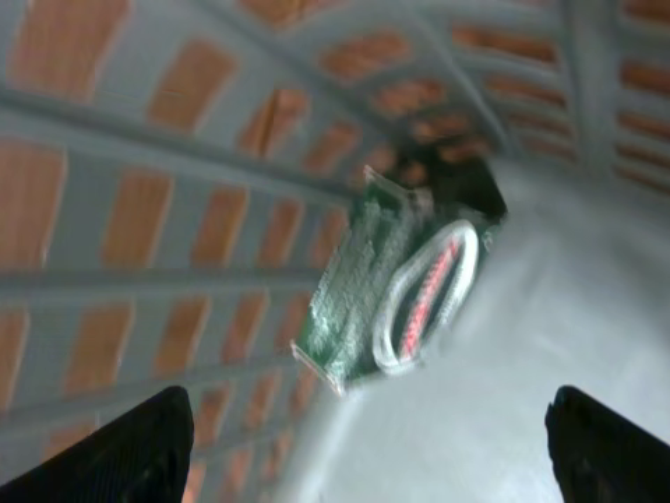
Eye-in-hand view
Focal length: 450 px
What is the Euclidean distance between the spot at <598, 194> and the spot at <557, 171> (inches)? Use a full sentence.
Measured in 3D, the distance from the spot at <598, 194> to the spot at <557, 171> is 0.6 inches.
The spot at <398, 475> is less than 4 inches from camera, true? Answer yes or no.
no
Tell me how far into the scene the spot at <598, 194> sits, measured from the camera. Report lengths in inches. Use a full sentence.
Looking through the camera, the spot at <598, 194> is about 5.8 inches away.
